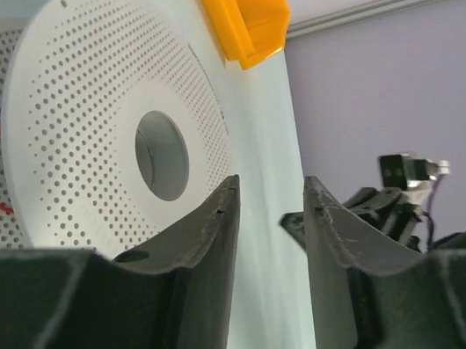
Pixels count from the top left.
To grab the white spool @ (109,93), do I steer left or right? left
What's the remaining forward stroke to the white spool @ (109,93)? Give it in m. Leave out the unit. 0.055
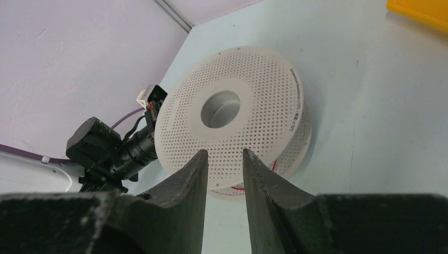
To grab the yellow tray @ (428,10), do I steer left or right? right
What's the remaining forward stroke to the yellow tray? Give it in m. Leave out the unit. 0.179
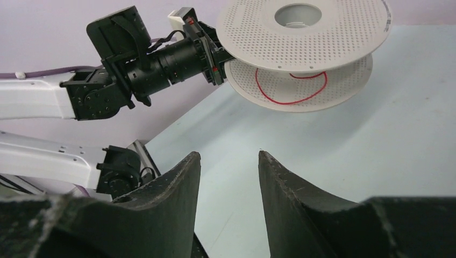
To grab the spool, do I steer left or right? right
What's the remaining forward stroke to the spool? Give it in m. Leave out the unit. 0.155
